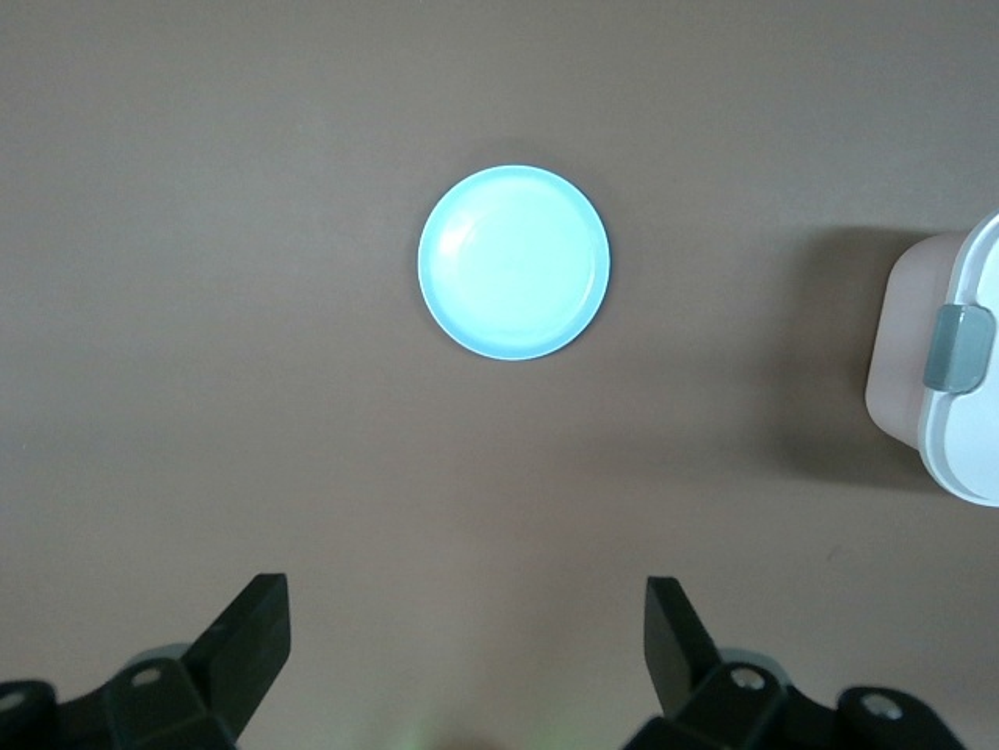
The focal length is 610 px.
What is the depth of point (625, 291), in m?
0.603
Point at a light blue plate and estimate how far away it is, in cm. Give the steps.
Location: (515, 253)
Endpoints: (514, 166), (514, 360)
Size in the image = 360 − 166 = 194 px
Real size ≈ 18.6 cm
Depth = focal length × real size / size in the image = 610 × 18.6 / 194 = 58.5 cm
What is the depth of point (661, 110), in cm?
57.2
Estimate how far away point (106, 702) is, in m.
0.099
